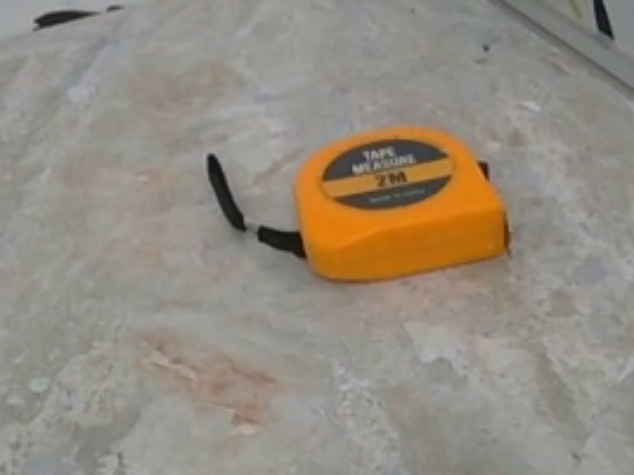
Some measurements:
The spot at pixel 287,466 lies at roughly 22.5 cm from the camera.
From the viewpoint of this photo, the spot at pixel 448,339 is 25.3 cm away.
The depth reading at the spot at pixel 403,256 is 27.2 cm.
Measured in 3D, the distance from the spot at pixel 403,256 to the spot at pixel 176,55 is 20.9 cm.
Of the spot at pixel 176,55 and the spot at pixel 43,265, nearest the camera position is the spot at pixel 43,265.
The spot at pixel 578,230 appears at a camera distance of 28.5 cm.
